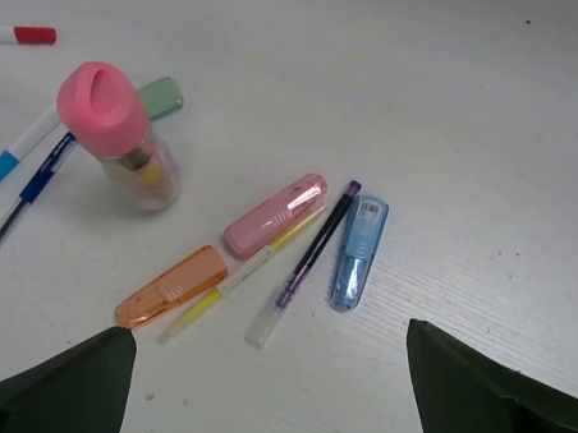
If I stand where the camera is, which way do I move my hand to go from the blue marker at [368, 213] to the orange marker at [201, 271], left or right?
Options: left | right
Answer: left
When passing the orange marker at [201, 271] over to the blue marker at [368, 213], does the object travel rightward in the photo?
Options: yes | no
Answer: yes
